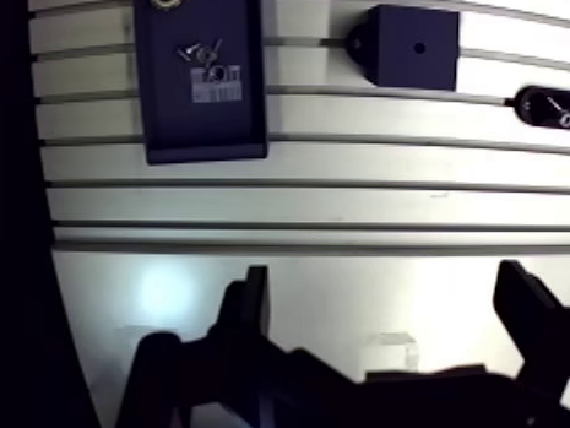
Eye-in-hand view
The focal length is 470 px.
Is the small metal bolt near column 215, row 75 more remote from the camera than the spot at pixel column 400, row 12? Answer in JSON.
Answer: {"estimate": true}
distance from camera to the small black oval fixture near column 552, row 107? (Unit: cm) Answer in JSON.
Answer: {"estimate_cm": 43.7}
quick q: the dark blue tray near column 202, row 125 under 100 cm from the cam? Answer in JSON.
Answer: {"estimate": true}
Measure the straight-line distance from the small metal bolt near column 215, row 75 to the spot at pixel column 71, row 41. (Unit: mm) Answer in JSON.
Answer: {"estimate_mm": 170}
